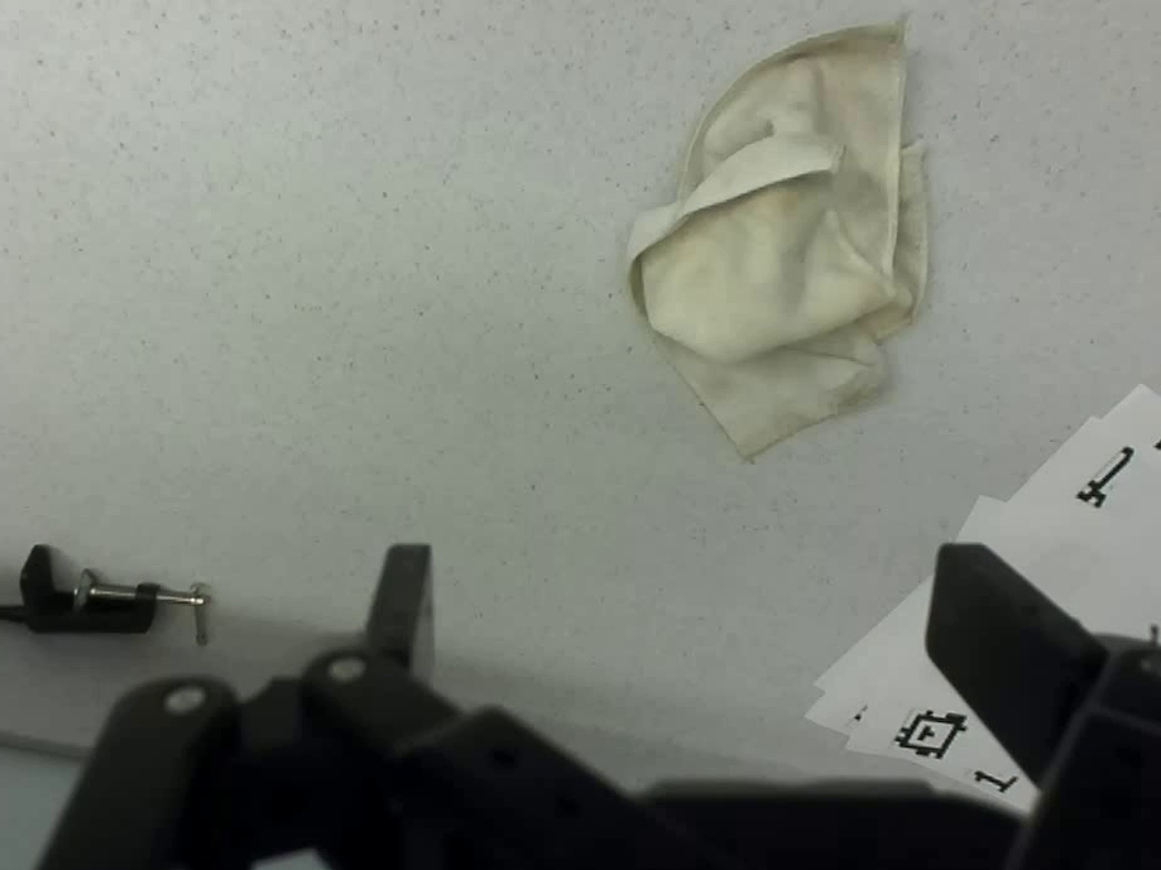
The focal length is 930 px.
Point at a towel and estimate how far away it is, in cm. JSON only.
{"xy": [777, 260], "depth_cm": 43.1}
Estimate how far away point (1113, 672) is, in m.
0.115
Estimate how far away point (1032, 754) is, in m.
0.132
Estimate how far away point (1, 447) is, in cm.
58.4
